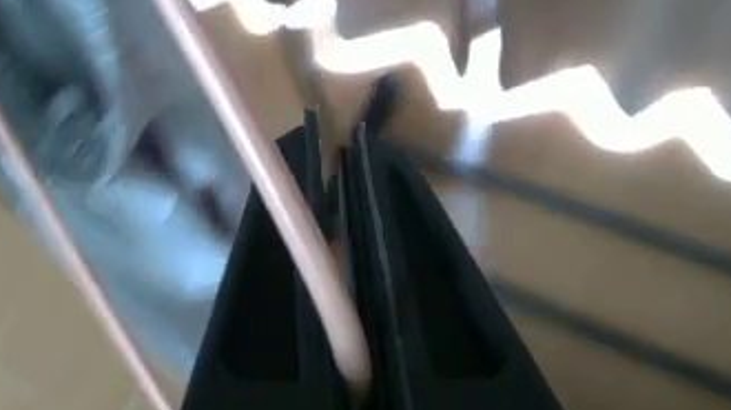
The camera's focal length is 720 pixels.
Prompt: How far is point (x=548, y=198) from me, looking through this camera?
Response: 1061 millimetres

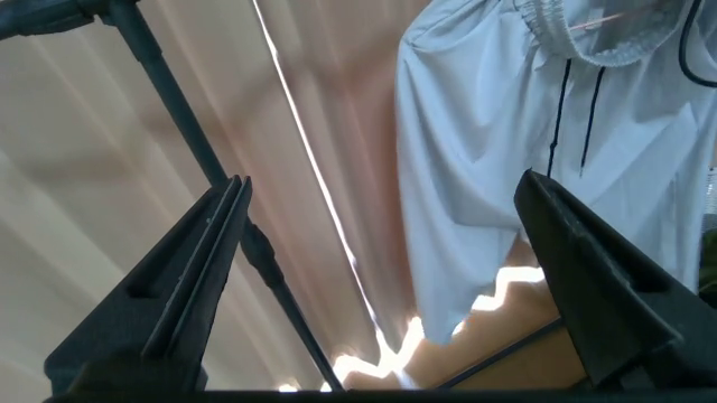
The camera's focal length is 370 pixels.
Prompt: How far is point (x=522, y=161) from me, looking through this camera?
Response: 558 millimetres

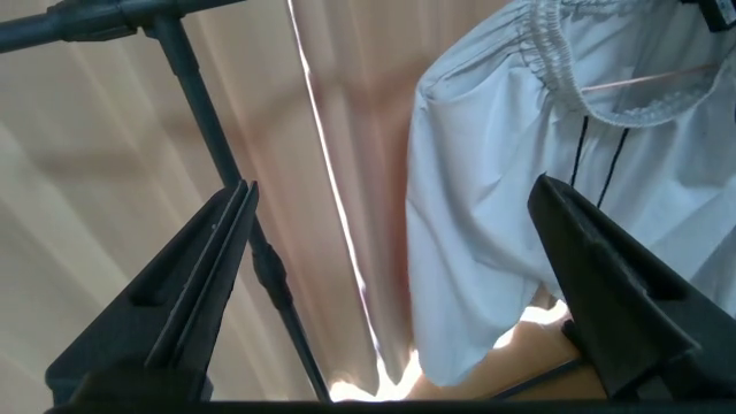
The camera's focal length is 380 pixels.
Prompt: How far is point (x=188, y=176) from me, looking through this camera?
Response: 575 millimetres

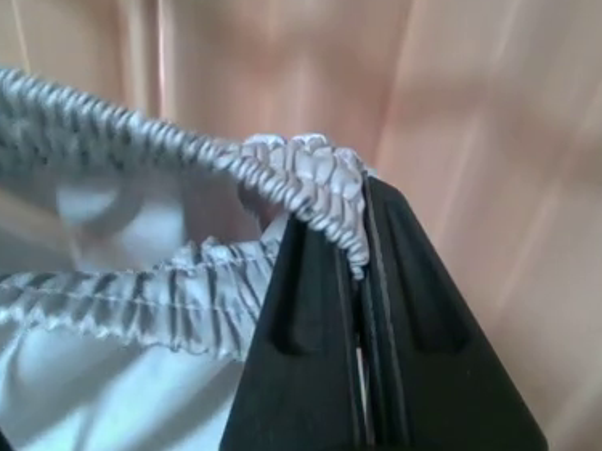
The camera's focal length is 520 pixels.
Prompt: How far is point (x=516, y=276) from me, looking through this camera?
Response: 680 millimetres

